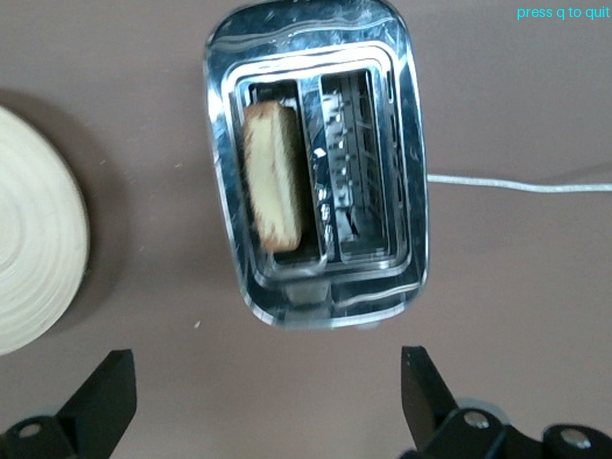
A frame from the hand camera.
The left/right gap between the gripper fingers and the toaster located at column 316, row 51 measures 2.5 cm right.
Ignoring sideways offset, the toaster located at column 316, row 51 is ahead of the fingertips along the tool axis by 16.4 cm.
